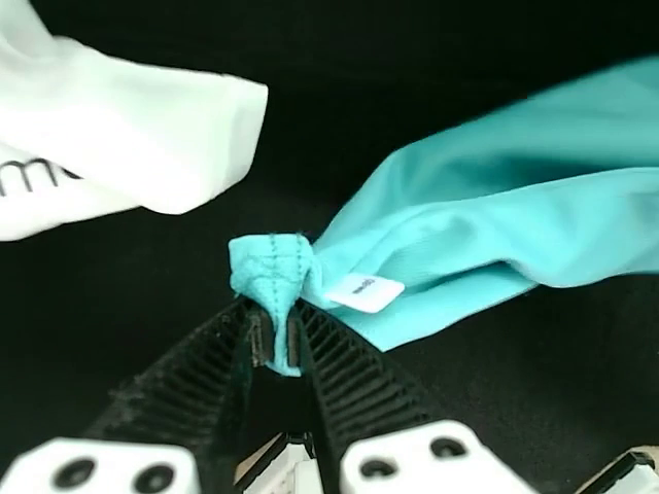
viewer distance to the point at (122, 453):
71 mm
spatial distance the point at (428, 344) to the point at (559, 291):
66 mm
sensor-to-point at (150, 303) distance:
236 mm
the point at (559, 291) camera distance:
222 mm
